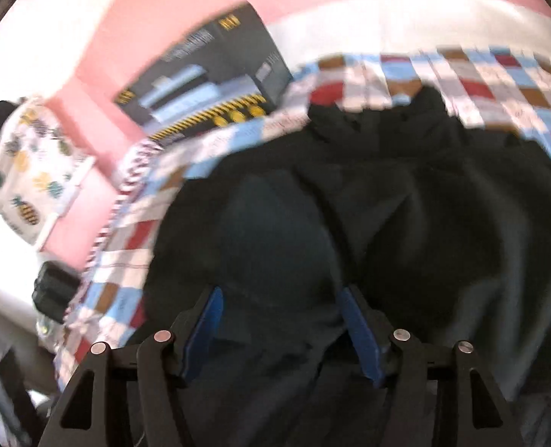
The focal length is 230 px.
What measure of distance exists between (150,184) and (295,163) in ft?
1.455

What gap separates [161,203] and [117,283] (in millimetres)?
190

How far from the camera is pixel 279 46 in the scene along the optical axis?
49.3 centimetres

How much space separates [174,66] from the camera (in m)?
0.393

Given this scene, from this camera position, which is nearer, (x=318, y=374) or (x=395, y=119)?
(x=318, y=374)

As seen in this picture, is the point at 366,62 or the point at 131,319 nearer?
the point at 131,319

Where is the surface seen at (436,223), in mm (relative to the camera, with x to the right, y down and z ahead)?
(107, -1, 129)

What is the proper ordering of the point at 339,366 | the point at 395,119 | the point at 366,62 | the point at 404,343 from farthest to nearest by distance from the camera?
the point at 366,62
the point at 395,119
the point at 339,366
the point at 404,343

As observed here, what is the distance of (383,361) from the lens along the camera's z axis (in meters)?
0.058

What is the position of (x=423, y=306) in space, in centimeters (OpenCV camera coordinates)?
(8.9, 4.9, 11.4)

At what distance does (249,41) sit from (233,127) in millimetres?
205

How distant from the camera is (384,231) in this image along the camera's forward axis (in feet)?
0.475

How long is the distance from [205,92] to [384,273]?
51.4cm

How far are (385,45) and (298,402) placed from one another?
674 millimetres

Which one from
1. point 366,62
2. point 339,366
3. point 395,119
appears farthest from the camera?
point 366,62

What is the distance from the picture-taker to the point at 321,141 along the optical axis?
0.266m

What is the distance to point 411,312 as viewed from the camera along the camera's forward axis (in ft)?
0.384

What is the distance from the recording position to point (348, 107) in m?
0.353

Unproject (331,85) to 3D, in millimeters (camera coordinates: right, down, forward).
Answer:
(113, -283, 409)

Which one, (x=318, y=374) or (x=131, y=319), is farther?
(x=131, y=319)

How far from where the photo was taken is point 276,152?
0.965ft

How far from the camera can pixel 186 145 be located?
56.4 centimetres

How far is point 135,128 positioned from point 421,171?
47.84 inches
